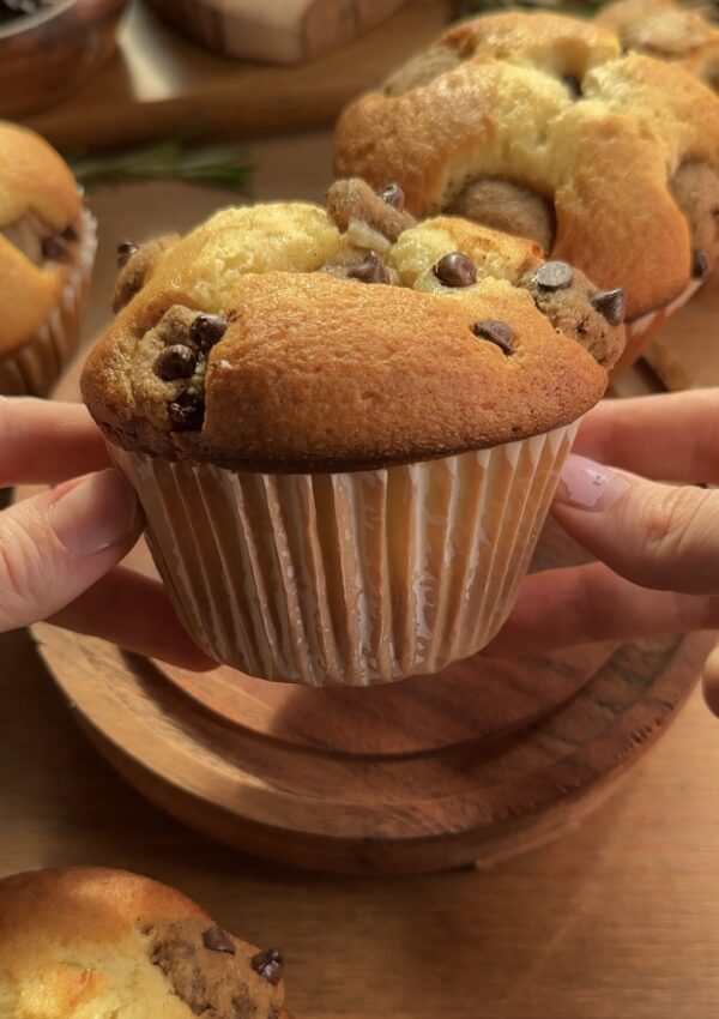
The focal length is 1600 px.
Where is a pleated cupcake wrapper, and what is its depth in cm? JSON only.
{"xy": [348, 556], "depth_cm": 25.6}
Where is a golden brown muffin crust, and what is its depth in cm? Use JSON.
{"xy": [351, 345], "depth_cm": 22.9}
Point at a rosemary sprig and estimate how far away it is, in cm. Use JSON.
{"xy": [169, 164], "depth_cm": 44.8}
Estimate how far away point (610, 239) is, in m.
0.317
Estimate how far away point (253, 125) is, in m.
0.466
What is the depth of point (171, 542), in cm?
26.4
